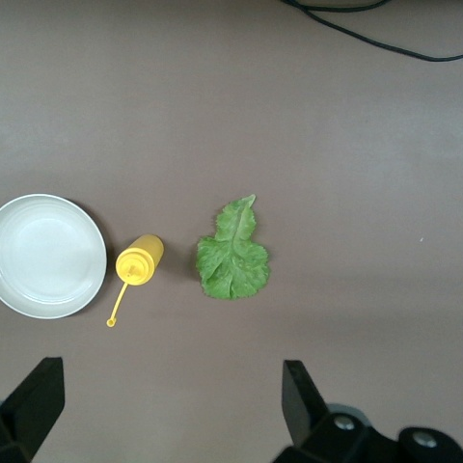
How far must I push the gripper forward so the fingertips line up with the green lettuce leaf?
about 419 mm
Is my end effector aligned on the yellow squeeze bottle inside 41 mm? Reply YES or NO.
NO
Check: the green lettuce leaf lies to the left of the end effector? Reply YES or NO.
NO
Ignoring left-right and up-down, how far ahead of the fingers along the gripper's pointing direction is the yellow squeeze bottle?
about 287 mm
